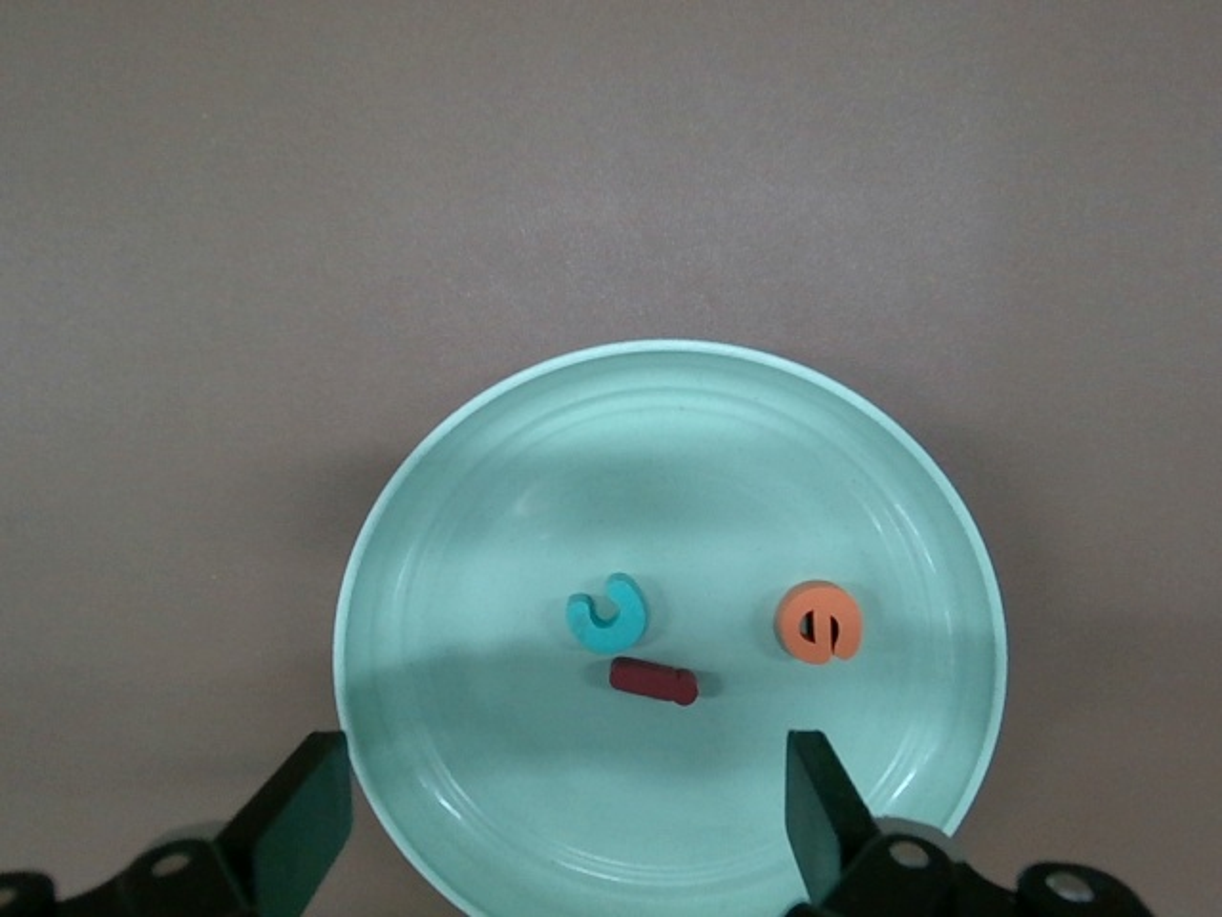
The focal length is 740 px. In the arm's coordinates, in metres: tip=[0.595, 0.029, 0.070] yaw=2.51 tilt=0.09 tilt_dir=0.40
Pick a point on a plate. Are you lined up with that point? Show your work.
Plate: pixel (715, 472)
Where the gripper would land: (593, 630)
Offset right in the image ≈ 0.039 m
Offset up in the image ≈ 0.048 m
Image right, in the arm's axes = (cos(yaw), sin(yaw)) = (cos(2.51), sin(2.51)) = (-0.807, 0.590)
Image up, in the arm's axes = (-sin(yaw), cos(yaw)) = (-0.590, -0.807)
Move = offset right · image right + offset up · image up = 0.039 · (-0.807, 0.590) + 0.048 · (-0.590, -0.807) = (-0.060, -0.016) m
Goal = tip + move = (0.595, 0.029) + (-0.060, -0.016) = (0.535, 0.013) m
Length of the move = √((-0.060)² + (-0.016)²) = 0.062 m
Lined up (within 0.02 m)? 0.062 ≥ 0.02, so no
